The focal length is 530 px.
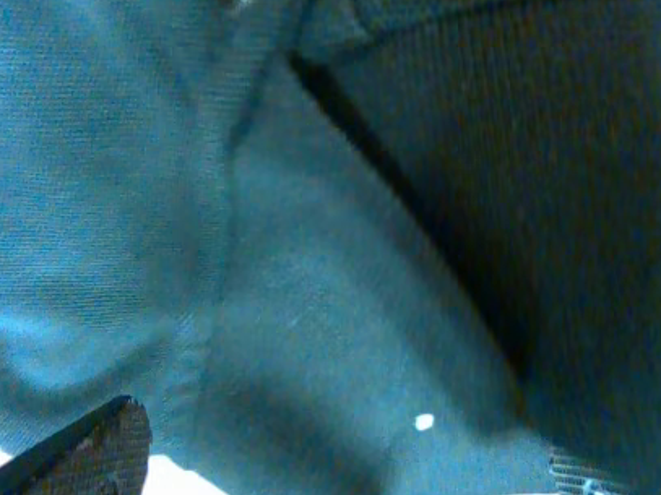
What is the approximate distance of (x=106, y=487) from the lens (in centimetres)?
8.3

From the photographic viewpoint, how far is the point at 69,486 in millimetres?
72

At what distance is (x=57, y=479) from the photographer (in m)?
0.07

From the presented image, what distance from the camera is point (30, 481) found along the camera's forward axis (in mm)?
64

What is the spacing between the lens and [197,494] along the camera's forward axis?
25.5cm
